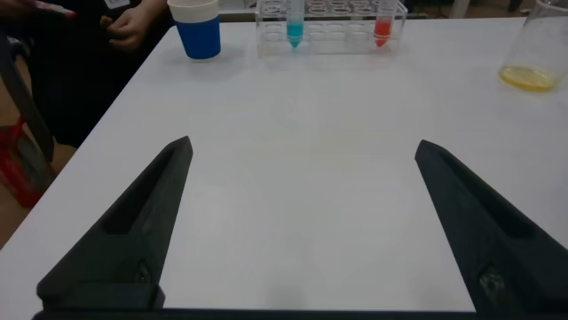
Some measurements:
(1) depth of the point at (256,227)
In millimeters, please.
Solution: around 255 mm
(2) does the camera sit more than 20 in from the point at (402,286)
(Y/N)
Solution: N
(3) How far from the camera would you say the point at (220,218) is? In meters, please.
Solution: around 0.263 m
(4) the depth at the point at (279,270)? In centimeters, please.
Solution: around 22.7 cm
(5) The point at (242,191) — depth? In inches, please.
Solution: around 11.2 in
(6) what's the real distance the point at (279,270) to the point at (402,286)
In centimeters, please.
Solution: around 9.5 cm
